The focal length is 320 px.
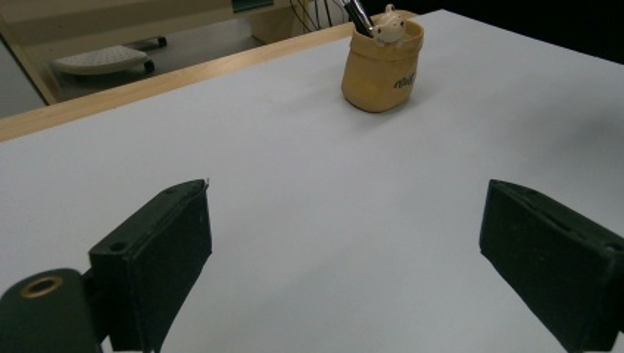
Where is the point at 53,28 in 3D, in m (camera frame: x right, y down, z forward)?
(-0.882, -0.503, 1.084)

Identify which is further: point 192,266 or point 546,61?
point 546,61

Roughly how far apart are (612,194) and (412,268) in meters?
0.197

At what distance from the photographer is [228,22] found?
223.4cm

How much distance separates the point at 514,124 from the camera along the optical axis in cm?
34.1

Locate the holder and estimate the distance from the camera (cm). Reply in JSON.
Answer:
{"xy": [381, 69], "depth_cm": 32.0}

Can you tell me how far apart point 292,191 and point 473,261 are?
145 mm

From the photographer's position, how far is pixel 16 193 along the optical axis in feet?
0.866

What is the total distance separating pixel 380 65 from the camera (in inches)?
12.52

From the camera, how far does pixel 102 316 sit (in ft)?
0.197

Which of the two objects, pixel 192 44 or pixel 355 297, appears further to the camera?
pixel 192 44

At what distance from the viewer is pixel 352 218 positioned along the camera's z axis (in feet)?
0.812

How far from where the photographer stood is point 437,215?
24.9 cm

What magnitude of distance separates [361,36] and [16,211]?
0.333 metres

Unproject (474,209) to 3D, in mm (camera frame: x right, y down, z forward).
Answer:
(131, 28, 254)

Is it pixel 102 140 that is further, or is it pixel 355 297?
pixel 102 140

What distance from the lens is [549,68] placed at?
0.438 m

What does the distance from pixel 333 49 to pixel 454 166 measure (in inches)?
11.24
